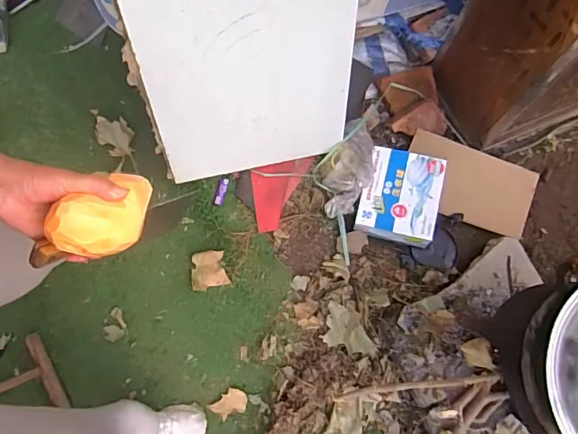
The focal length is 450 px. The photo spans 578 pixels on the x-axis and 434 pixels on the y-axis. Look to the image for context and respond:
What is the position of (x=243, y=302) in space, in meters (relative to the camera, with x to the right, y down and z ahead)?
(-0.122, 0.230, 1.204)

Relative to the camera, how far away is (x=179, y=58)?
0.932 m

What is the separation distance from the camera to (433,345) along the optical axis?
1129 mm

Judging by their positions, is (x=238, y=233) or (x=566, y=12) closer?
(x=566, y=12)

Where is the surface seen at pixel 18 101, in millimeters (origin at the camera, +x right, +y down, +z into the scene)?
(-798, -341, 1290)

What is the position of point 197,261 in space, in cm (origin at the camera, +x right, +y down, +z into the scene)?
(-24.9, 12.2, 121.4)

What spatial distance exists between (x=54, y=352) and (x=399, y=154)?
41.79 inches

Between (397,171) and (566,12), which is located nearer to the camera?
(566,12)

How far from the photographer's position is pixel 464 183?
1281mm

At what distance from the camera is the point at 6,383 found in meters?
1.043

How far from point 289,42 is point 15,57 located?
89.3cm

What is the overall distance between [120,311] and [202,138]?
52.3 cm

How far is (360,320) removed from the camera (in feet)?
3.866

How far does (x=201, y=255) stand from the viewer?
3.998 feet

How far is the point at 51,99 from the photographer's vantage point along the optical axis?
129.7 cm

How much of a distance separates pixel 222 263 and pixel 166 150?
336 millimetres

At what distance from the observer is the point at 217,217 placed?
121.2 centimetres

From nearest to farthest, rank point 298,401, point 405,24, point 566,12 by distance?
point 566,12 → point 298,401 → point 405,24

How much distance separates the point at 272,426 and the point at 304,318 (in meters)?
0.273

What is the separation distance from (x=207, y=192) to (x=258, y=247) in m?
0.203

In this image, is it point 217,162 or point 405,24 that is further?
point 405,24

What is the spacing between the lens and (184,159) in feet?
3.622

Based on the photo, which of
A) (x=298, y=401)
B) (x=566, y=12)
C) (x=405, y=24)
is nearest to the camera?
(x=566, y=12)
